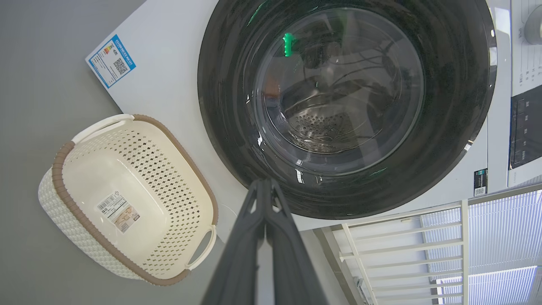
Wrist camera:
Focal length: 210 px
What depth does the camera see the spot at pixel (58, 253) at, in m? 0.327
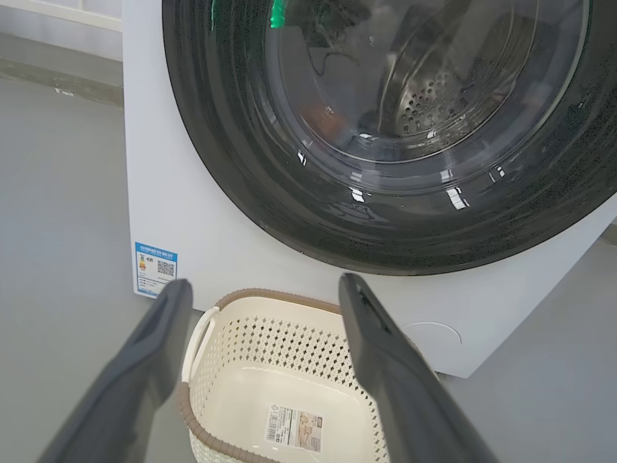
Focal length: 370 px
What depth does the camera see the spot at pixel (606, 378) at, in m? 0.786
